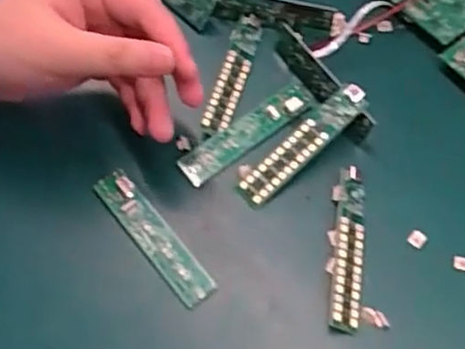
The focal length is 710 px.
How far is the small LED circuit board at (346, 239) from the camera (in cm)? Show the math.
Opposite edges: (351, 166), (341, 332)
Actual size ≈ 8.6 cm
Apparent size = √((351 - 341)² + (332 - 166)²) = 166 px
Depth = focal length × actual size / apparent size = 710 × 8.6 / 166 = 36.8 cm
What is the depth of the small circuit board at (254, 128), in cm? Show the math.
Opposite edges: (184, 176), (308, 91)
Actual size ≈ 8.5 cm
Apparent size = √((308 - 184)² + (176 - 91)²) = 150 px
Depth = focal length × actual size / apparent size = 710 × 8.5 / 150 = 40.2 cm
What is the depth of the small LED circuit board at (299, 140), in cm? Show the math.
Opposite edges: (247, 199), (366, 99)
Actual size ≈ 8.4 cm
Apparent size = √((366 - 247)² + (199 - 99)²) = 155 px
Depth = focal length × actual size / apparent size = 710 × 8.4 / 155 = 38.5 cm
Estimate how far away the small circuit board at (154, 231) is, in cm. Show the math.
Opposite edges: (105, 176), (205, 300)
Actual size ≈ 8.2 cm
Apparent size = √((205 - 105)² + (300 - 176)²) = 159 px
Depth = focal length × actual size / apparent size = 710 × 8.2 / 159 = 36.6 cm
